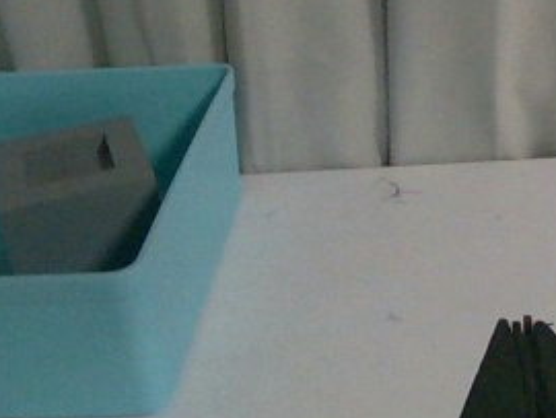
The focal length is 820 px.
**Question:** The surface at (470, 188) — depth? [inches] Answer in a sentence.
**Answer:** I'd say 24.0 in.

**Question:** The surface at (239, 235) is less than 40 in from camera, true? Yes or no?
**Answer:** yes

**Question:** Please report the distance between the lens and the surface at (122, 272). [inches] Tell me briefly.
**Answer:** About 15.9 in from the camera.

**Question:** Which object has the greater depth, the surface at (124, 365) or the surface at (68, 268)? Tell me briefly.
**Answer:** The surface at (68, 268), by depth.

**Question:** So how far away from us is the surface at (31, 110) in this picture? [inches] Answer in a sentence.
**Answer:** The depth is 24.5 in.

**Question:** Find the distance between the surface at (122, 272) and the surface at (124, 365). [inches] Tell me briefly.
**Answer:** approx 2.5 in

